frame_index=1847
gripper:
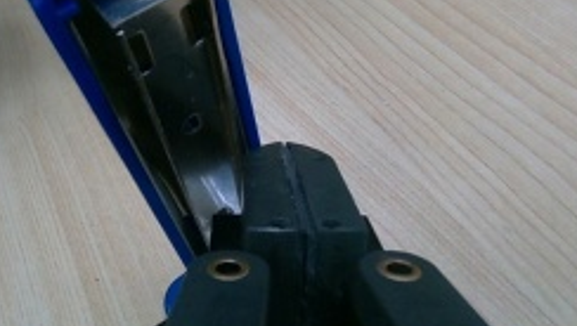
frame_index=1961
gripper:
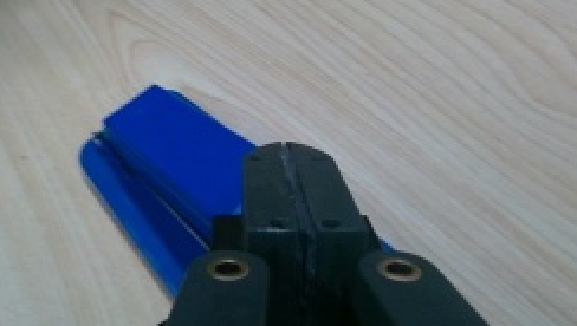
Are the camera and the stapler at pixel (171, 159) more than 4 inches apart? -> Yes.
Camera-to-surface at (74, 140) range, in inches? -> Approximately 8.1 inches.
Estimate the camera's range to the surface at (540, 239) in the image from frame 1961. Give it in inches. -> Depth: 6.6 inches.
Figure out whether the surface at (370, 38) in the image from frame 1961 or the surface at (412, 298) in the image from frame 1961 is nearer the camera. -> The surface at (412, 298) in the image from frame 1961, it seems.
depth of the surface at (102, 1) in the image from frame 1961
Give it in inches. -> It's about 10.2 inches away.
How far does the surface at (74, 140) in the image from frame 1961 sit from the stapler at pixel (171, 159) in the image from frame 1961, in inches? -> The distance is about 2.4 inches.
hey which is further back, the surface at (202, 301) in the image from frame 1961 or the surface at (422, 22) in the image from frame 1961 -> The surface at (422, 22) in the image from frame 1961 is the farther one.
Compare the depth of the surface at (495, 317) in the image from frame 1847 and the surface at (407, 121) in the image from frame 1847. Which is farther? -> The surface at (407, 121) in the image from frame 1847 is farther.
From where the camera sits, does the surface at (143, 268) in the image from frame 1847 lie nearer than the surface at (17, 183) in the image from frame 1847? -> Yes.
